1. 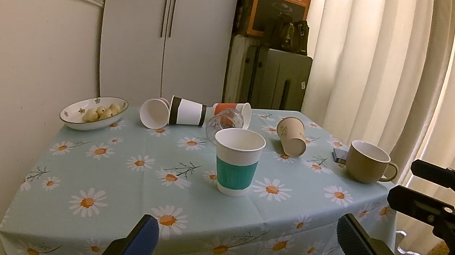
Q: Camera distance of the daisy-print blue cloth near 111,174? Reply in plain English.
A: It's 33.3 centimeters away.
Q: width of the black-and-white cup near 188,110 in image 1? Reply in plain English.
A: Something like 6.2 centimeters.
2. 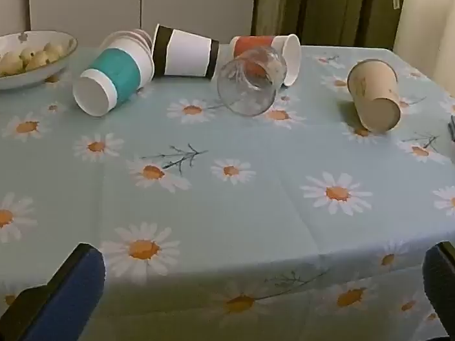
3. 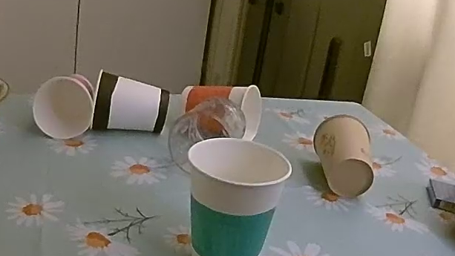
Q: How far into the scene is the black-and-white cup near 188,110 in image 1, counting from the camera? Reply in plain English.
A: About 52.5 centimeters from the camera.
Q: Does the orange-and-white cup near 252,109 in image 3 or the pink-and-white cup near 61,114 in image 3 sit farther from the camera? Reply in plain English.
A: That's the orange-and-white cup.
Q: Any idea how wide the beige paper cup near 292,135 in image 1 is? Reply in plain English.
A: Something like 5.9 centimeters.
